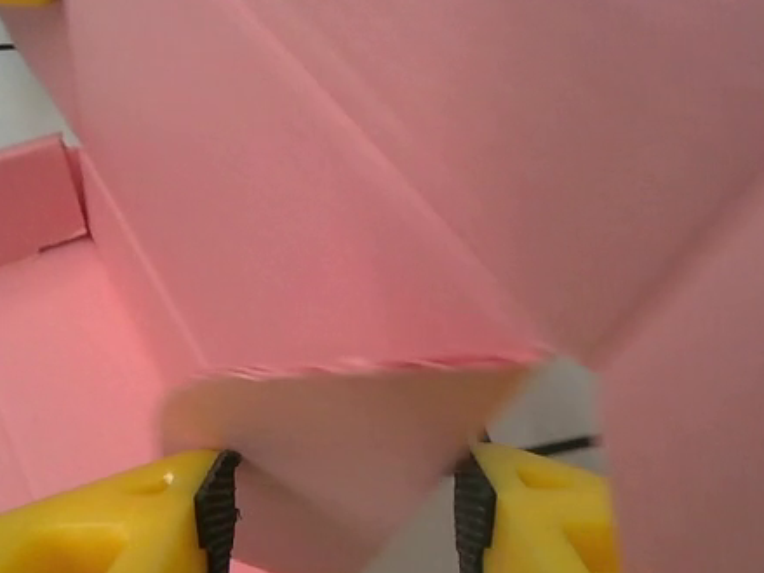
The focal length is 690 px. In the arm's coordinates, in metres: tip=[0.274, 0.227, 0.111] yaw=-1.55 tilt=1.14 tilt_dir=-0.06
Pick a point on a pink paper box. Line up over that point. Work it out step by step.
Pink paper box: pixel (526, 91)
Going straight down, the gripper lands at: (345, 487)
Gap right in the picture ≈ 0.005 m
Gap up in the picture ≈ 0.014 m
Picture right, in the arm's axes = (cos(yaw), sin(yaw)) = (cos(-1.55), sin(-1.55)) = (0.021, -1.000)
Picture up, in the arm's axes = (-sin(yaw), cos(yaw)) = (1.000, 0.021)
Move = gap right × picture right + gap up × picture up = 0.005 × (0.021, -1.000) + 0.014 × (1.000, 0.021) = (0.014, -0.005) m
Goal = tip + move = (0.274, 0.227) + (0.014, -0.005) = (0.288, 0.222) m
Distance to move = √(0.014² + (-0.005)²) = 0.015 m
Lined up already (within 0.02 m)? 0.015 < 0.02, so yes
